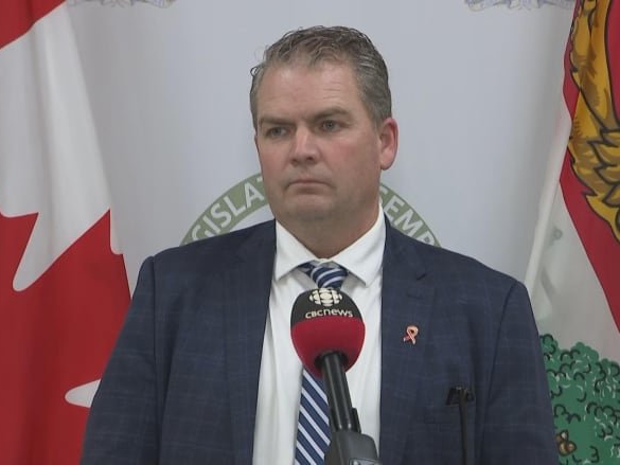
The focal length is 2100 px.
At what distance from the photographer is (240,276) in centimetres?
439

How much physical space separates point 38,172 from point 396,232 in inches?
41.8

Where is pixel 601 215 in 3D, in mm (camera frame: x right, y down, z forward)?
(748, -43, 5401)

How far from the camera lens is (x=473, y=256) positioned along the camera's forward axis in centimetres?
606

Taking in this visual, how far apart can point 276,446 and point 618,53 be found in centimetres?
181

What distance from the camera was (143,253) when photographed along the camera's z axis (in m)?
5.99

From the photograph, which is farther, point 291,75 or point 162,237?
point 162,237

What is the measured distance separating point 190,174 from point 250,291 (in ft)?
5.57

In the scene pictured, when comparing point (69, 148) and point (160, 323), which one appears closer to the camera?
point (160, 323)

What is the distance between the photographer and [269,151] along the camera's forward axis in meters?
4.27

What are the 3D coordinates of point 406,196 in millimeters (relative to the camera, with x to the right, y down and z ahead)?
(275, -103, 6005)

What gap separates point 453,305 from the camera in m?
4.29

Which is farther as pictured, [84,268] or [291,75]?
[84,268]

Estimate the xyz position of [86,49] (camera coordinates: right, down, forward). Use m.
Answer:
(-0.63, -0.52, 5.92)

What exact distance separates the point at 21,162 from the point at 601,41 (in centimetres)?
152

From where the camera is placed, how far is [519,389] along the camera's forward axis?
13.6ft

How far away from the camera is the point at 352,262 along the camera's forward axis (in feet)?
14.3

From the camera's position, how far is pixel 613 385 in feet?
17.8

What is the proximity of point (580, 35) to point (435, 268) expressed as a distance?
3.98 ft

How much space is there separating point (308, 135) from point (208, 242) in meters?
0.51

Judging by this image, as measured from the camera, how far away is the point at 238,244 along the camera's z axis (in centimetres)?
460
